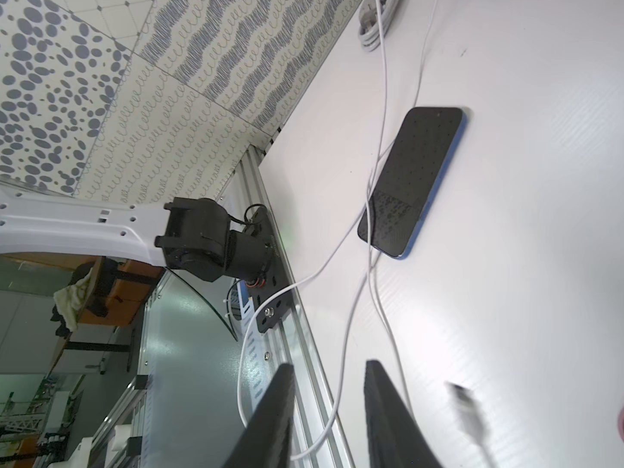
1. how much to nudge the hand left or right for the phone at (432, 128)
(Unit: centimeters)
10.4 centimeters to the right
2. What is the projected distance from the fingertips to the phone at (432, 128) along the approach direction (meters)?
0.234 meters
